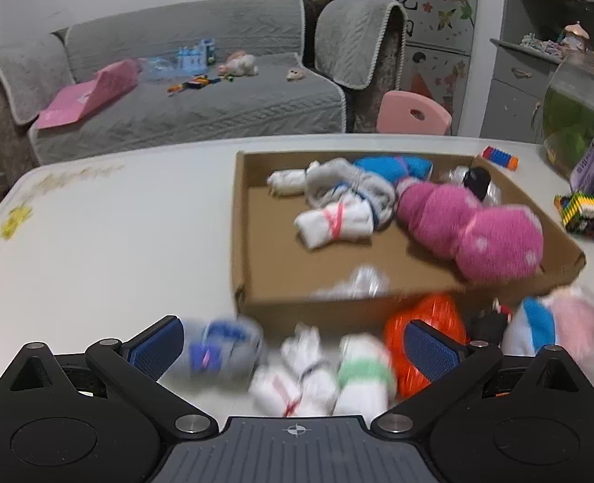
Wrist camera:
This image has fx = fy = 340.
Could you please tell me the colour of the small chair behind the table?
Pink

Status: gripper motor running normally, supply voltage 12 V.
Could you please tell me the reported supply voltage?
12 V

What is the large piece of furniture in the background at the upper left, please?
It is a sofa with grey quilted covers.

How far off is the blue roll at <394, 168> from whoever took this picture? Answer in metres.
0.371 meters.

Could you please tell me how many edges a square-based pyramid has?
Eight edges

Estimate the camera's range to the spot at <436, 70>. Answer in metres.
1.331 meters.

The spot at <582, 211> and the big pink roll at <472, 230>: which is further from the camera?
The spot at <582, 211>.

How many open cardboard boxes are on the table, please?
One

